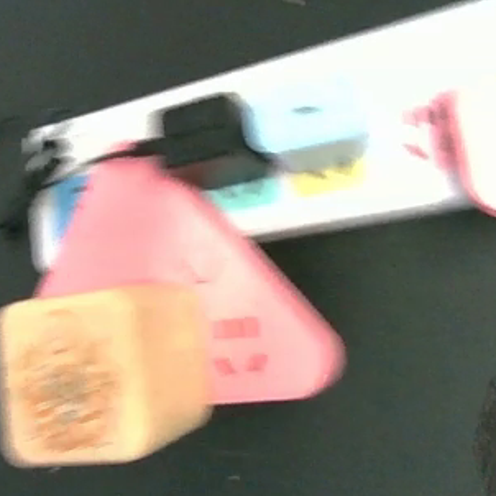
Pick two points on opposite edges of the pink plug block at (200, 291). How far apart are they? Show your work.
True size ≈ 13.0 cm
Edges: (74, 215), (337, 373)
Size in pixels = √((337 − 74)² + (373 − 215)²) = 307 px
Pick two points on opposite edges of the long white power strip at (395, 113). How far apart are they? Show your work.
True size ≈ 8.0 cm
Edges: (378, 30), (417, 213)
Size in pixels = √((417 − 378)² + (213 − 30)²) = 187 px
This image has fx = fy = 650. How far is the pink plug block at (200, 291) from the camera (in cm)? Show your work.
Distance from the camera = focal length × true size / size in pixels = 650 × 13.0 / 307 = 27.5 cm
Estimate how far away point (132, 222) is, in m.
0.275
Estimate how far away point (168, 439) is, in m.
0.216
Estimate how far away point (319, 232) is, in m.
0.303
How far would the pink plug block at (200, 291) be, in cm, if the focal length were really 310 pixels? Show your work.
Distance from the camera = focal length × true size / size in pixels = 310 × 13.0 / 307 = 13.1 cm
